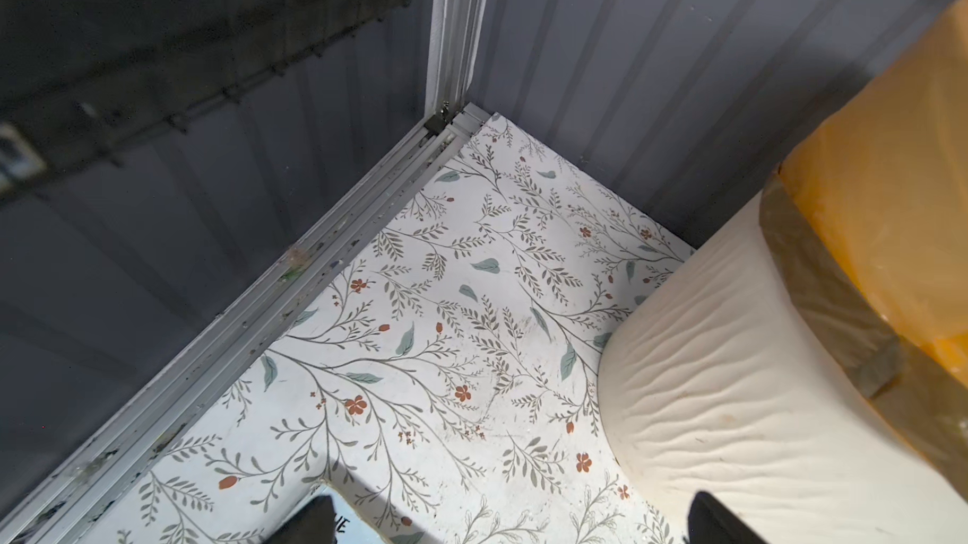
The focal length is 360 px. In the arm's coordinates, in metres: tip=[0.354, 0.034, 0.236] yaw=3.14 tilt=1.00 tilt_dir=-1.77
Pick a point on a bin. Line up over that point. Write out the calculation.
Bin: at (717, 388)
Spot straight below the gripper: (428, 515)
Offset right in the image ≈ 0.152 m
Offset up in the image ≈ 0.061 m
Image right, in the arm's axes = (cos(yaw), sin(yaw)) = (cos(3.14), sin(3.14)) = (-1.000, 0.002)
Image up, in the arm's axes = (-sin(yaw), cos(yaw)) = (-0.002, -1.000)
Move = offset right × image right + offset up × image up = 0.152 × (-1.000, 0.002) + 0.061 × (-0.002, -1.000) = (-0.152, -0.061) m
New position = tip + move = (0.354, 0.034) + (-0.152, -0.061) = (0.202, -0.027) m
Distance to move = √((-0.152)² + (-0.061)²) = 0.164 m
Lined up to begin with (within 0.02 m)? 0.164 ≥ 0.02, so no
